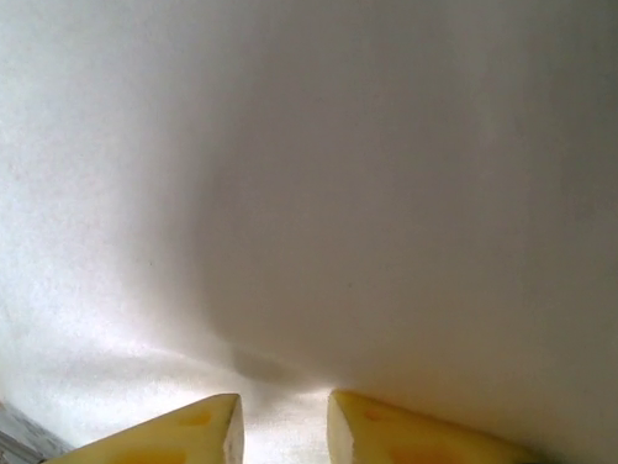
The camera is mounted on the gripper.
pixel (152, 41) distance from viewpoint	7.4 cm
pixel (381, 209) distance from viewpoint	7.0 cm
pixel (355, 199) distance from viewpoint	7.1 cm
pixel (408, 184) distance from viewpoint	6.5 cm
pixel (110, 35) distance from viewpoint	7.7 cm
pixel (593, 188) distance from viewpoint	5.4 cm
